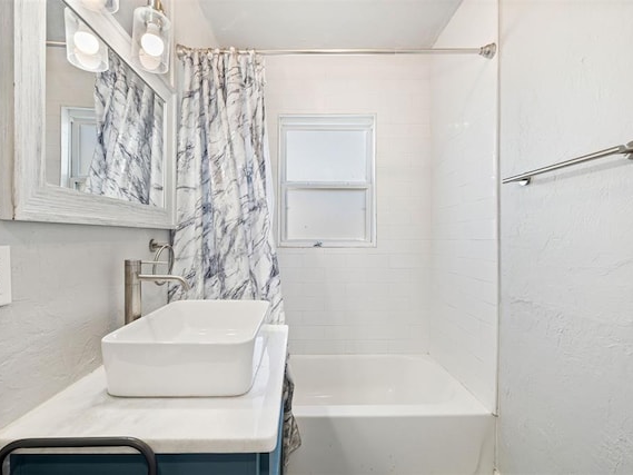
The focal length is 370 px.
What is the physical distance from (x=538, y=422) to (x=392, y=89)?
6.90ft

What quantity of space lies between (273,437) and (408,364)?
6.64 ft

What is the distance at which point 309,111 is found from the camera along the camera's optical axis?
102 inches

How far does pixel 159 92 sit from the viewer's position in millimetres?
1512

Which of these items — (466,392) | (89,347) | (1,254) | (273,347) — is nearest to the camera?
(1,254)

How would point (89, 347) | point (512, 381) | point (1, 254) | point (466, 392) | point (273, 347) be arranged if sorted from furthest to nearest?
point (466, 392)
point (512, 381)
point (273, 347)
point (89, 347)
point (1, 254)

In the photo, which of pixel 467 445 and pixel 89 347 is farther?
pixel 467 445

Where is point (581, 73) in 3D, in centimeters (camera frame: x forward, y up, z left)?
(121, 52, -83)

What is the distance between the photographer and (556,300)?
1.31 metres

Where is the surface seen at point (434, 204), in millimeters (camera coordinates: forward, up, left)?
(2536, 224, -789)

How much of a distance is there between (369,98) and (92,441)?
247 centimetres

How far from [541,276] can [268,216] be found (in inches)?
45.0

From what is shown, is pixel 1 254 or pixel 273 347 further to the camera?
pixel 273 347

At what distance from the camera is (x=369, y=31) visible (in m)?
2.35

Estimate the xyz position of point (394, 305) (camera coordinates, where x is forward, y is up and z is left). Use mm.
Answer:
(2612, -470, -538)

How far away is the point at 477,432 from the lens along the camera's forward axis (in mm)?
1748

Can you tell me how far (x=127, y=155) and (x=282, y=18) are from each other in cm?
143

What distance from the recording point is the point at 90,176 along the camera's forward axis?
1.04 m

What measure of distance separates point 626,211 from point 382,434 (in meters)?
1.31

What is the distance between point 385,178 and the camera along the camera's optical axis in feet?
8.57

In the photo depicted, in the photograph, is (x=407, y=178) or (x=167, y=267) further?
(x=407, y=178)

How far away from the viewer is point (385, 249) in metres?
2.61

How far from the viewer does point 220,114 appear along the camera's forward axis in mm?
1771
